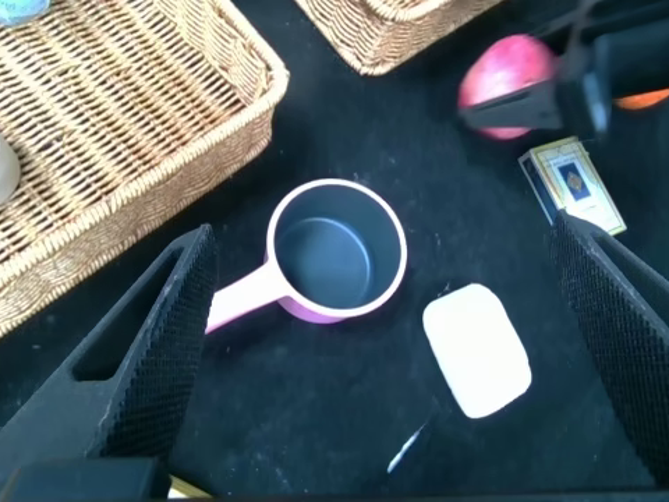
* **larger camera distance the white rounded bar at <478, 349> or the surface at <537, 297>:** The surface at <537, 297>
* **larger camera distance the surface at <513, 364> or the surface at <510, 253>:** The surface at <510, 253>
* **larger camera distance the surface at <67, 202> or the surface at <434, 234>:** The surface at <434, 234>
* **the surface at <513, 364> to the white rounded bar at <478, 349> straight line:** 2.7 cm
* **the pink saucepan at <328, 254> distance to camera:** 32.1 cm
